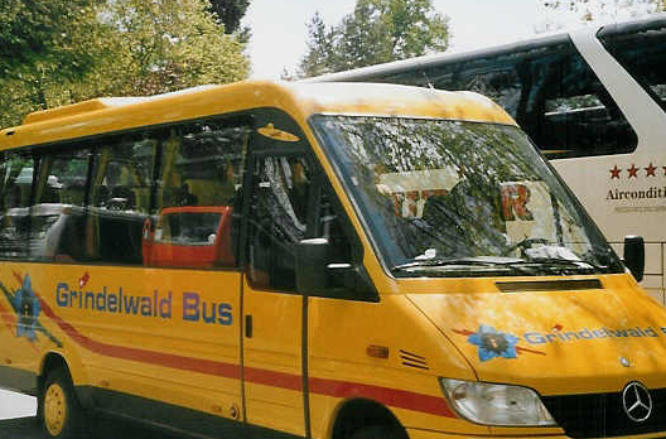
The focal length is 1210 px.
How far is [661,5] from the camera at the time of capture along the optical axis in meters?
22.5

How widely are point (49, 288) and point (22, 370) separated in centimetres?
82

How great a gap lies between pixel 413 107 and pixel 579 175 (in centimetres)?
327

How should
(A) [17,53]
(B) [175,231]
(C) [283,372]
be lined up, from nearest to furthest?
(C) [283,372]
(B) [175,231]
(A) [17,53]

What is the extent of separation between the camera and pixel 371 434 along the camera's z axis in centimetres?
628

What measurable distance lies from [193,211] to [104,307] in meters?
1.36

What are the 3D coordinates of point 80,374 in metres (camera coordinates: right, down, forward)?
(-1.92, 1.17, 9.13)

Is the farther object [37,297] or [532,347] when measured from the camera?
[37,297]

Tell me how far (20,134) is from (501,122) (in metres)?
4.74

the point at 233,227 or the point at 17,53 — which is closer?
the point at 233,227

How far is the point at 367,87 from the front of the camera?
292 inches

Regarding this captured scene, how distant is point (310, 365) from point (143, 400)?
2127 millimetres

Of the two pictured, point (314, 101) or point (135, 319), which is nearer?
point (314, 101)

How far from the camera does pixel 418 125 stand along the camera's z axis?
726cm

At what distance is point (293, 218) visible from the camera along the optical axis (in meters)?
7.02

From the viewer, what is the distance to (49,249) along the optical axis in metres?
9.73

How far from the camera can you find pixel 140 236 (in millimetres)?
8575

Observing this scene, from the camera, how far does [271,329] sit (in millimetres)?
7031

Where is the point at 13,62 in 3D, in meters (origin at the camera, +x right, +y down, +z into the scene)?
(-8.11, -3.98, 30.64)

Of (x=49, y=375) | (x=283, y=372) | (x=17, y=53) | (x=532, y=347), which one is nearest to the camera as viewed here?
(x=532, y=347)

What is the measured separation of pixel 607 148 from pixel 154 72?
30388mm

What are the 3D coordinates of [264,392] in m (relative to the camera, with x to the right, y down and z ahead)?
(-0.41, 1.02, 7.10)

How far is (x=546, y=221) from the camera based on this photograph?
6.99 m
